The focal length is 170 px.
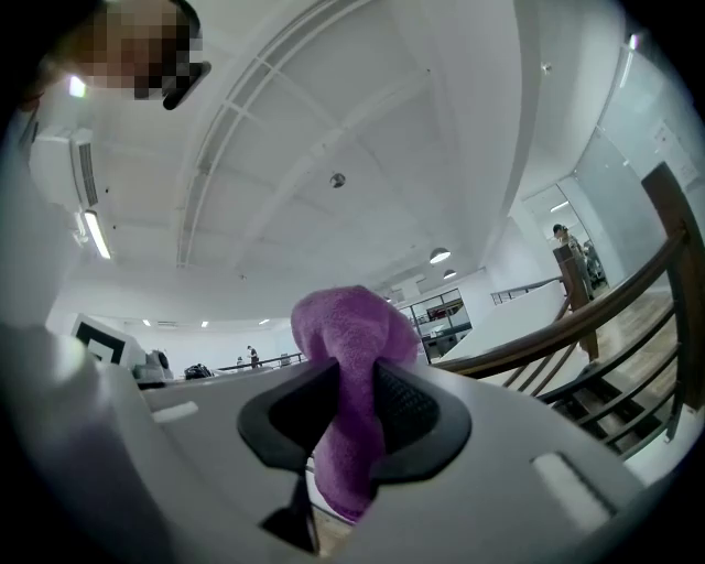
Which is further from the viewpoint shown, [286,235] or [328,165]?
[286,235]

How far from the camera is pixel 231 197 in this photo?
85.15 inches

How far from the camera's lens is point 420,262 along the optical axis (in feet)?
22.171

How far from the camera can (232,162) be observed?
1.679m

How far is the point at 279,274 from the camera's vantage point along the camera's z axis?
4947 millimetres

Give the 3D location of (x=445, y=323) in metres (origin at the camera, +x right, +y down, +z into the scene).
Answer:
(4.174, 2.145, 7.035)

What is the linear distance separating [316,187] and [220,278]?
10.926ft

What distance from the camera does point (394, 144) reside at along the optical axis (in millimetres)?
2233

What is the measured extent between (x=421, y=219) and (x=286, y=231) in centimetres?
343.6

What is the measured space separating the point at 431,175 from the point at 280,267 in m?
4.622

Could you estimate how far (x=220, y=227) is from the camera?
2.597 m

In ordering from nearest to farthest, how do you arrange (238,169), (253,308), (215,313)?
(238,169)
(215,313)
(253,308)

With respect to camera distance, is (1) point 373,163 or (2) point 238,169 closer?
(2) point 238,169

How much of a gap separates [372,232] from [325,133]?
2797 mm

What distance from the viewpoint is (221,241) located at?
2923mm

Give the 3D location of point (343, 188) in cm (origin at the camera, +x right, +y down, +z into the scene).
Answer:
(-24.1, -166.0, 288.4)

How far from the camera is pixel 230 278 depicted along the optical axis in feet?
12.405
